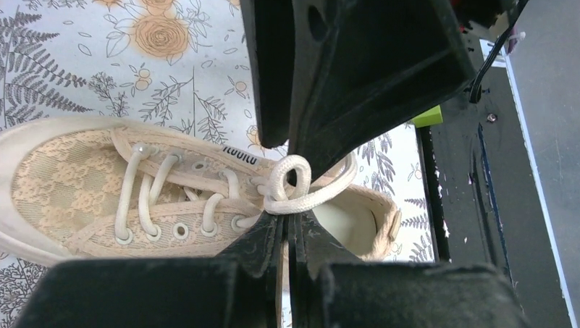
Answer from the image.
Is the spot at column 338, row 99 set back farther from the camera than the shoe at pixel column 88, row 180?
Nope
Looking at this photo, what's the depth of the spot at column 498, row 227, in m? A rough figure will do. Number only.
0.29
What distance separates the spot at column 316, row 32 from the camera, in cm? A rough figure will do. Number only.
8
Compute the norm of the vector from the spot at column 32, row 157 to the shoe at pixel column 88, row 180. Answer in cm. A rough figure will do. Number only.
3
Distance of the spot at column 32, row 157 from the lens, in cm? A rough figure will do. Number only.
17
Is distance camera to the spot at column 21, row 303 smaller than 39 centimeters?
Yep
